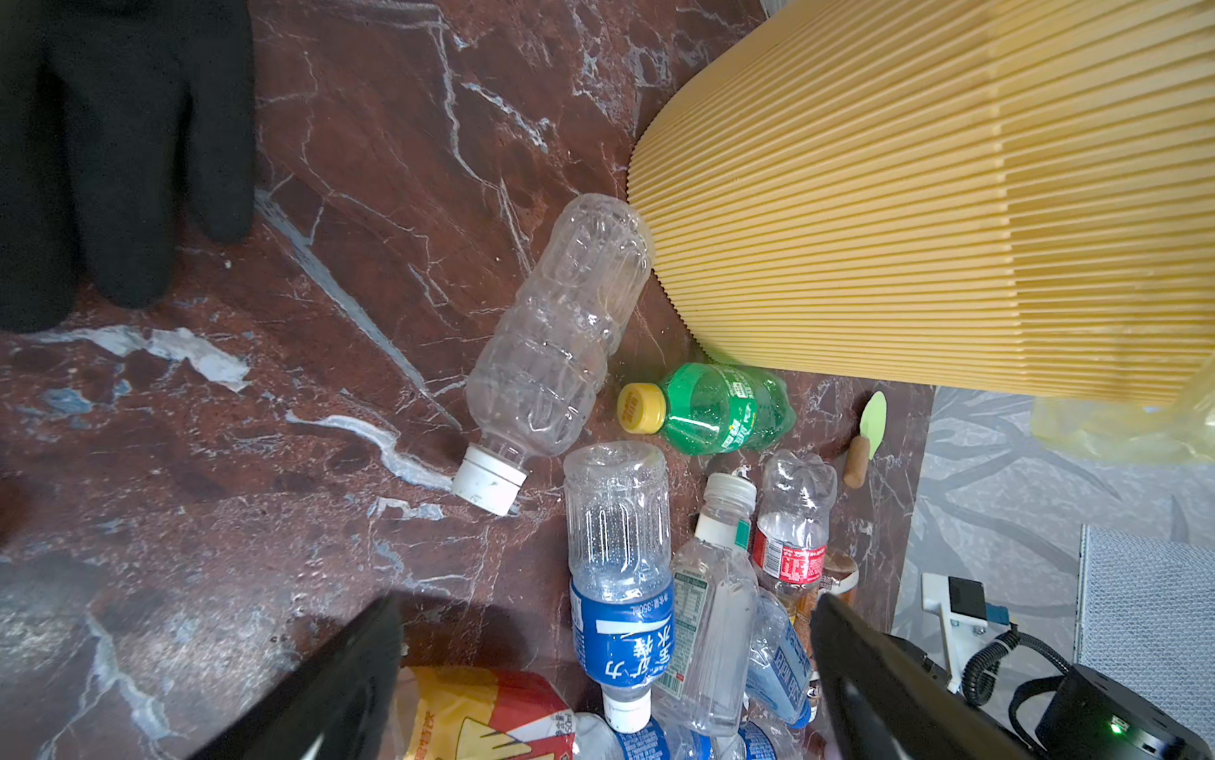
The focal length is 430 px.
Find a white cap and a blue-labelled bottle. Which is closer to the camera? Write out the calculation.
White cap: pixel (487, 484), depth ≈ 19.7 cm
Blue-labelled bottle: pixel (617, 508), depth ≈ 23.5 cm
Comparison: 19.7 < 23.5
Answer: white cap
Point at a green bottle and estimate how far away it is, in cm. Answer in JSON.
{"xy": [719, 407], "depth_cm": 27.9}
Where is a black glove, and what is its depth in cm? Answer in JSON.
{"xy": [149, 64], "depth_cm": 14.5}
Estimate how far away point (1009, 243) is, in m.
0.165
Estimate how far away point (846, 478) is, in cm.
49.4
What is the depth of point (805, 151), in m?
0.202
